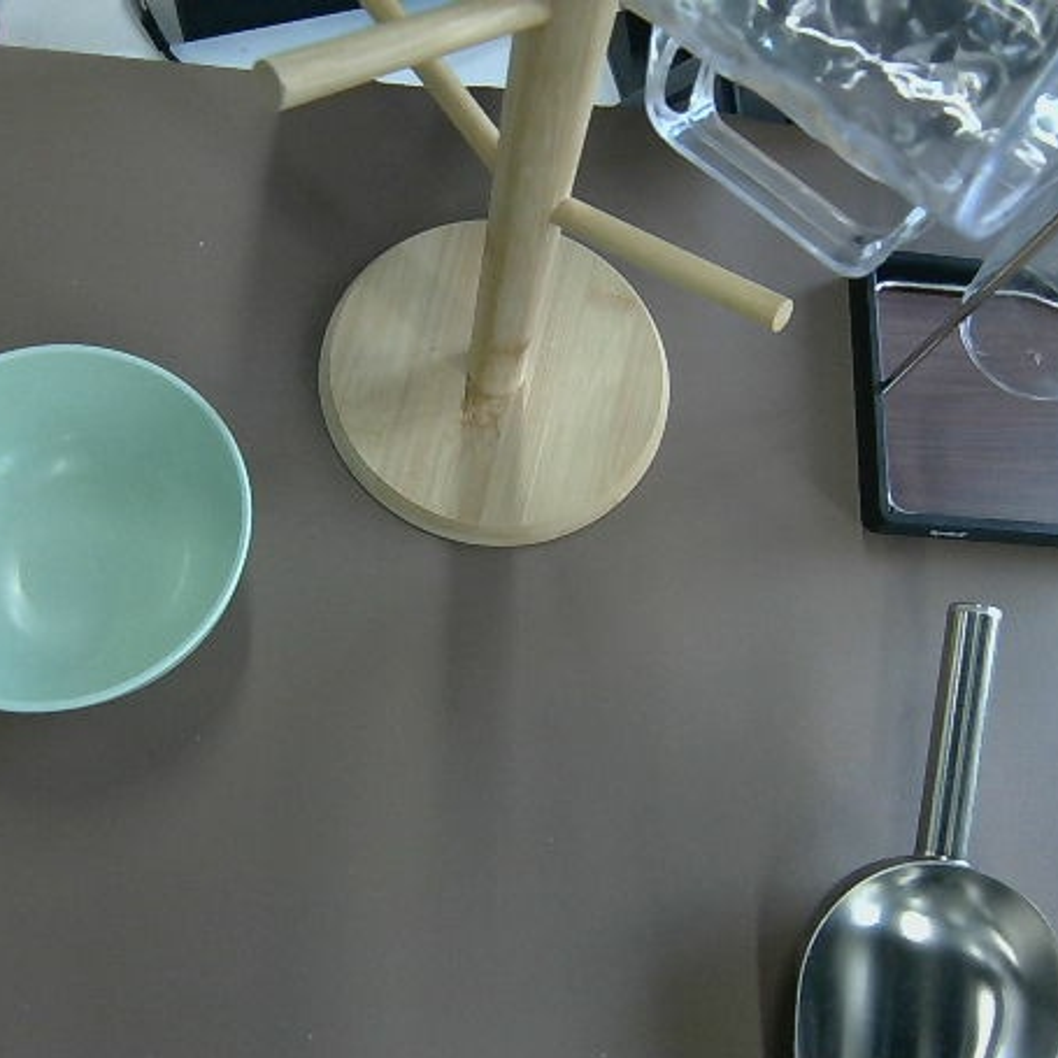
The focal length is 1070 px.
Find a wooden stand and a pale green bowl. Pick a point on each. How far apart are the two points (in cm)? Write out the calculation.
Wooden stand: pixel (494, 370), depth ≈ 43.1 cm
Pale green bowl: pixel (49, 522), depth ≈ 41.5 cm
Offset across the image ≈ 18.2 cm
Depth offset = 43.1 - 41.5 = 1.6 cm
Total distance = √(offset across the image² + depth offset²) = √(18.2² + 1.6²) = 18.3 cm
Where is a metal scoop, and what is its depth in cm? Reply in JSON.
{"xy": [933, 982], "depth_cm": 37.8}
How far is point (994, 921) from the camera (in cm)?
37.9
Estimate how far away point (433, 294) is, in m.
0.465
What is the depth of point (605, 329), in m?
0.468
